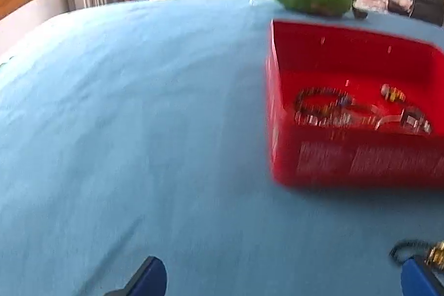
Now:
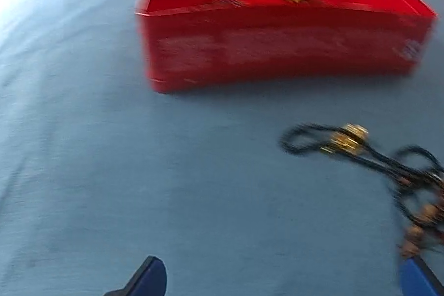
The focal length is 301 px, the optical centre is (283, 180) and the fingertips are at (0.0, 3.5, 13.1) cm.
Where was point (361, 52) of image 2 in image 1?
out of view
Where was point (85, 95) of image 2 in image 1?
[199, 169]
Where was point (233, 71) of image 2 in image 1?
[350, 178]
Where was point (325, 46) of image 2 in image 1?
[429, 166]
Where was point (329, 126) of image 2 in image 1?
[427, 243]
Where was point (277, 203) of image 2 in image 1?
out of view
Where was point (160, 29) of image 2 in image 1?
[302, 137]
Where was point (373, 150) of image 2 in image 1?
out of view
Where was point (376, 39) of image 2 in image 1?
out of view
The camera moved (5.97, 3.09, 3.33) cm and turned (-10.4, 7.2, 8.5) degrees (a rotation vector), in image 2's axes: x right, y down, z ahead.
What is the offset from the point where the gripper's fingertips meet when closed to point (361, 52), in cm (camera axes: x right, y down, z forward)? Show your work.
Match in image 1: out of view, so can't triangulate
Depth by eye ≈ 23.1 cm
Right of the camera ≈ 6.6 cm
Down from the camera ≈ -10.7 cm
From the fingertips = (right, down, depth) - fingertips = (6.6, -10.7, 23.1) - (0.0, 3.5, 13.1) = (6.6, -14.2, 10.0) cm
Is that point where the fingertips would close? no
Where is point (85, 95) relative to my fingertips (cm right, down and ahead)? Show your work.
Match in image 1: (199, 169)
Lens distortion: too large to triangulate
Depth by eye ≈ 20.6 cm
Right of the camera ≈ -16.7 cm
Down from the camera ≈ -7.1 cm
From the fingertips = (right, down, depth) - fingertips = (-16.7, -7.1, 20.6) - (0.0, 3.5, 13.1) = (-16.7, -10.6, 7.5) cm
Is that point where the fingertips would close? no
